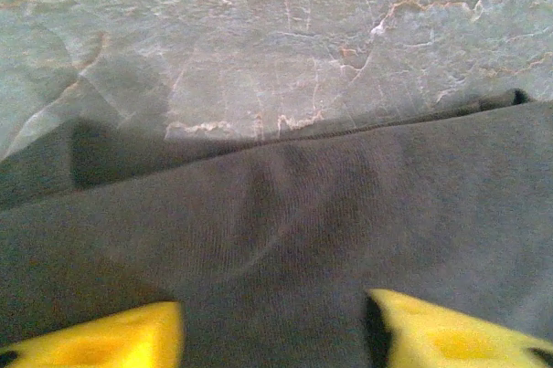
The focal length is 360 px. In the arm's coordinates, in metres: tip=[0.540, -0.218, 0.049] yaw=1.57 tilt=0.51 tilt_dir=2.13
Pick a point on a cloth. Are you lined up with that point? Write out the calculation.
Cloth: pixel (267, 235)
Where the gripper would land: (248, 283)
Error right in the image: about 0.008 m
Error up in the image: about 0.013 m
Image right, in the arm's axes = (cos(yaw), sin(yaw)) = (cos(1.57), sin(1.57)) = (0.001, 1.000)
Image up, in the arm's axes = (-sin(yaw), cos(yaw)) = (-1.000, 0.001)
Move = error right * image right + error up * image up = 0.008 * (0.001, 1.000) + 0.013 * (-1.000, 0.001) = (-0.013, 0.008) m
Target = tip + move = (0.540, -0.218) + (-0.013, 0.008) = (0.527, -0.210) m
Length of the move = sqrt((-0.013)^2 + 0.008^2) = 0.015 m
Lined up (within 0.02 m)? 0.015 < 0.02, so yes
